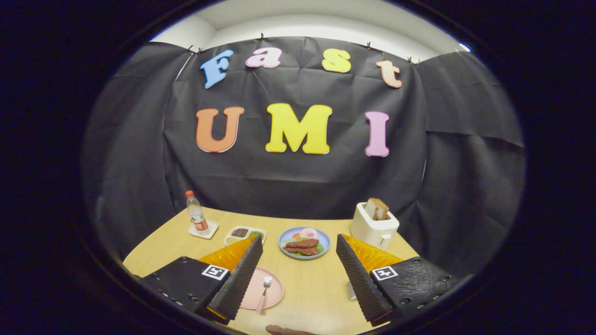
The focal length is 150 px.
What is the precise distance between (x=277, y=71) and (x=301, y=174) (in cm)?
71.9

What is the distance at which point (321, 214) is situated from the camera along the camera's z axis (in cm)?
84.8

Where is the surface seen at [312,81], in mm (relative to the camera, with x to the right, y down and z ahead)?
(59, -585, 708)

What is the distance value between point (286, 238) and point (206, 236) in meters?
0.337

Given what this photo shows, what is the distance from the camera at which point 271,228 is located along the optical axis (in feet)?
2.036

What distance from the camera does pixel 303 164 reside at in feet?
2.614

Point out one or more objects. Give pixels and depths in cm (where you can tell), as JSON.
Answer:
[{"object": "white divided tray", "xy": [244, 234], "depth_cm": 53.0}, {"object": "wooden table", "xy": [309, 291]}, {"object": "pink plate", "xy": [272, 291]}, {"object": "white toaster", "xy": [374, 227], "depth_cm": 40.8}, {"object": "water bottle", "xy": [196, 215]}]

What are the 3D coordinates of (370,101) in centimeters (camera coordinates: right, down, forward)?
(40.6, -47.3, 73.1)

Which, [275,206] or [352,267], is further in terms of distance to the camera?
[275,206]

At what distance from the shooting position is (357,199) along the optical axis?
33.06 inches

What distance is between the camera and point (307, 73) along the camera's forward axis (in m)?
0.695

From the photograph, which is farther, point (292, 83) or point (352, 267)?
point (292, 83)

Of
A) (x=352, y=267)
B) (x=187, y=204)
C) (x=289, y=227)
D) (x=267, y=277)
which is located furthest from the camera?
(x=289, y=227)

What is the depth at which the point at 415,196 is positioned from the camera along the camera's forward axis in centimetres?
77.1

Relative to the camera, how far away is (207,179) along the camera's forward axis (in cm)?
77.7

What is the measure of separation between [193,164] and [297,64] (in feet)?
3.089

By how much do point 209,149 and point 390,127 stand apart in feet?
3.517

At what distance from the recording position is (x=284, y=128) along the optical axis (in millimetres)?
764
